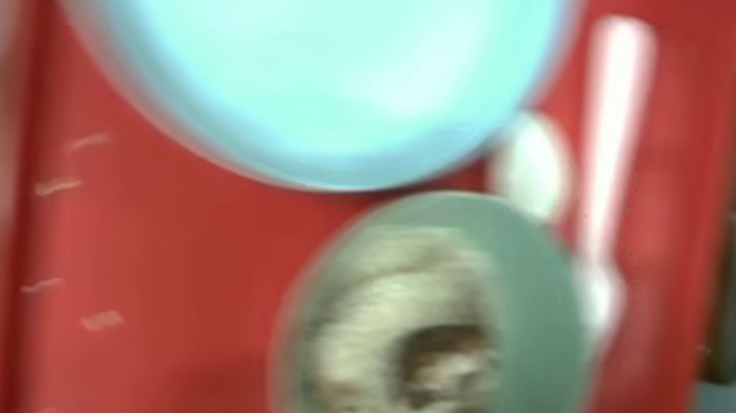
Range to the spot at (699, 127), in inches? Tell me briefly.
Looks like 12.8 inches.
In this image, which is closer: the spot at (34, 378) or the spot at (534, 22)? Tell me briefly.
It looks like the spot at (34, 378) is nearer.
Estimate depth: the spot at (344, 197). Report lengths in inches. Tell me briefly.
About 10.6 inches from the camera.
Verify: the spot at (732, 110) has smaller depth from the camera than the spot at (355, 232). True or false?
False.
